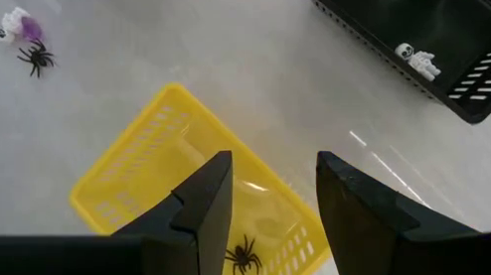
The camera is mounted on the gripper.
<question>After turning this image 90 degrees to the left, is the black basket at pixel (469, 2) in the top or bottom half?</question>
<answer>top</answer>
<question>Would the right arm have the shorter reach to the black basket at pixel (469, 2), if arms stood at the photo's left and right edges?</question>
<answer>yes</answer>
